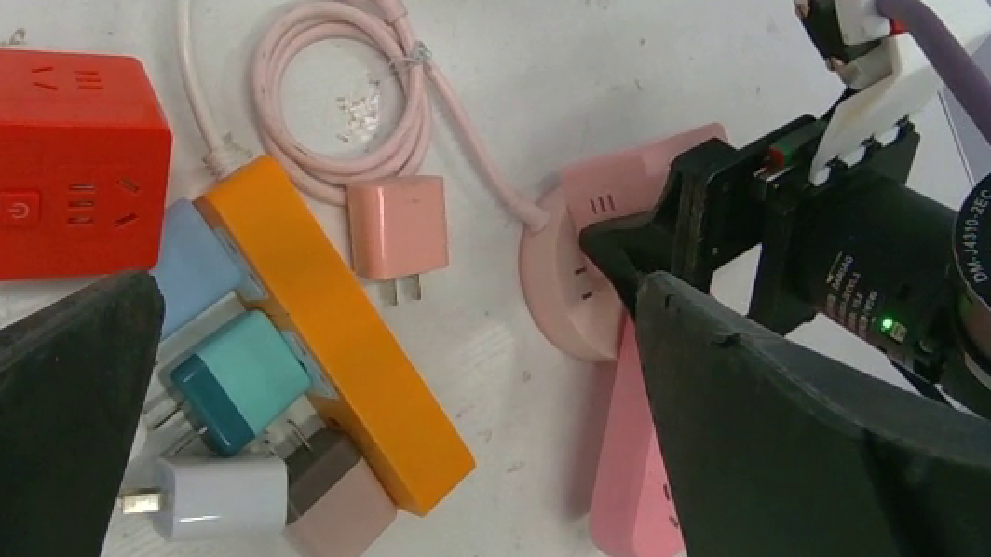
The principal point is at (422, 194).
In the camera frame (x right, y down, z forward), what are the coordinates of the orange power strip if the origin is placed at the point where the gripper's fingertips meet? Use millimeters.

(-16, 63, 168)

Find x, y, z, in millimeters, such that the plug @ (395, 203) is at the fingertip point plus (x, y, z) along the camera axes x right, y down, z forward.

(-6, -13, 207)

